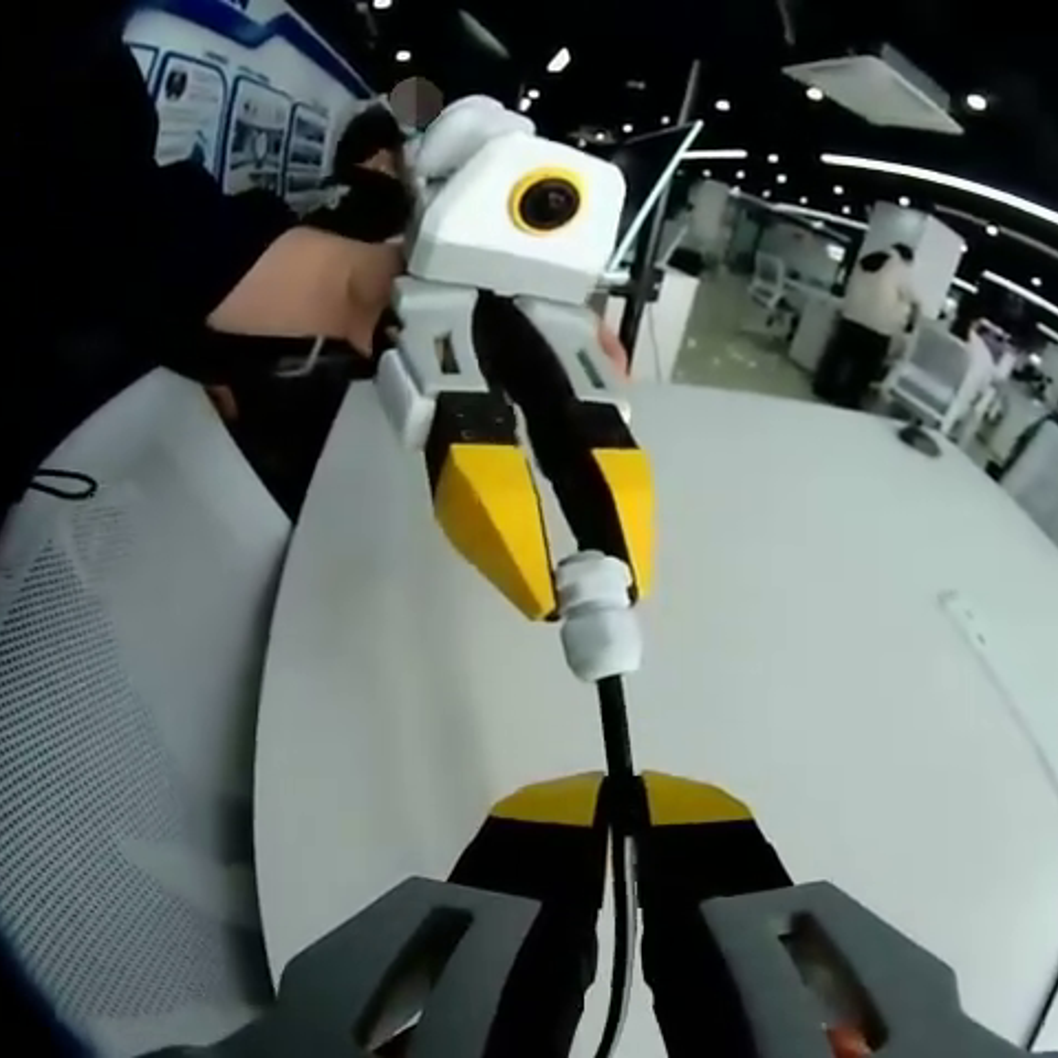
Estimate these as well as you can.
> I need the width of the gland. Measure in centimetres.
1.8 centimeters
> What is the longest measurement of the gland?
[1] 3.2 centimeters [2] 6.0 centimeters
1
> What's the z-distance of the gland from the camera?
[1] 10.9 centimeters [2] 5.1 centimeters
1
